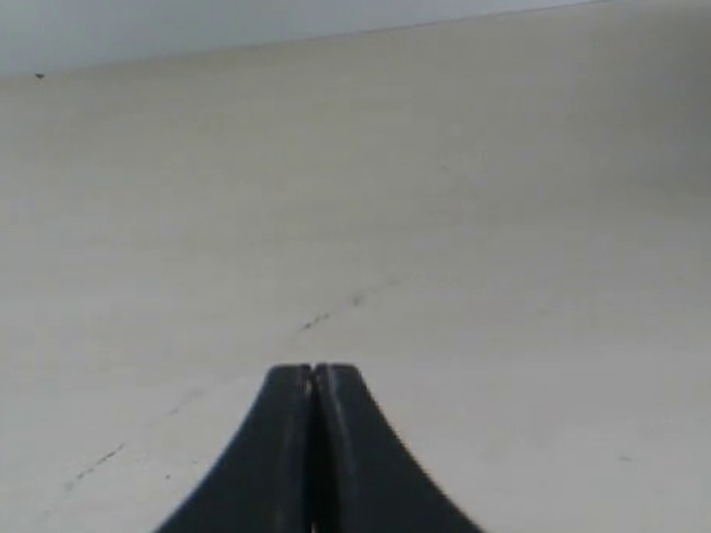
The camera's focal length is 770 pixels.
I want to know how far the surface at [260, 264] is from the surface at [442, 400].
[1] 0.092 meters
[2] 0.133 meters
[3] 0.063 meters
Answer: [2]
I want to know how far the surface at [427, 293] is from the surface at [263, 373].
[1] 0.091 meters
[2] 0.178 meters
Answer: [1]
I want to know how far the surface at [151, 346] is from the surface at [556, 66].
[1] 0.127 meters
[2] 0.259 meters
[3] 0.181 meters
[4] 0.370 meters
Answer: [4]
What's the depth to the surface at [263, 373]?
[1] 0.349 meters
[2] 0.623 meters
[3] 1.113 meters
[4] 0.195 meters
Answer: [1]
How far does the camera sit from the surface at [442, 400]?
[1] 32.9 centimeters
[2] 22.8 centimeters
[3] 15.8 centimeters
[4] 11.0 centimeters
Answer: [1]
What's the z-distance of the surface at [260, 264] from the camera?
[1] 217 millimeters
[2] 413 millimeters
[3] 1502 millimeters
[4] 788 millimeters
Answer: [2]
